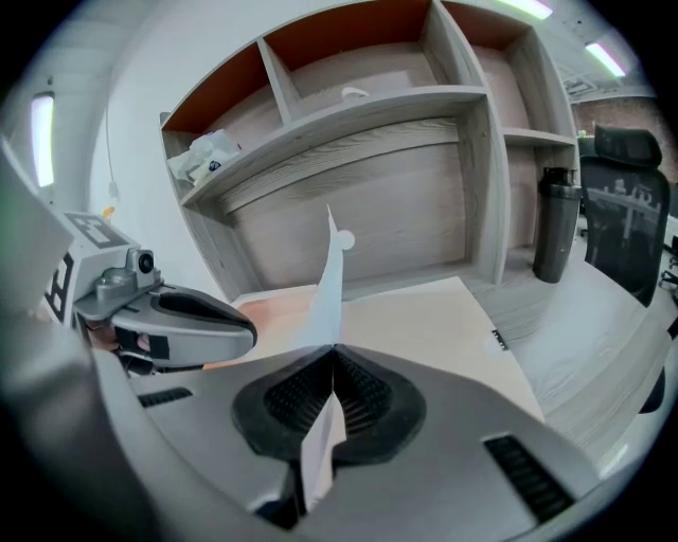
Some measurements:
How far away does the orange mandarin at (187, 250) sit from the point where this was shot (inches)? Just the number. No orange mandarin visible
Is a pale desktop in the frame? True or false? True
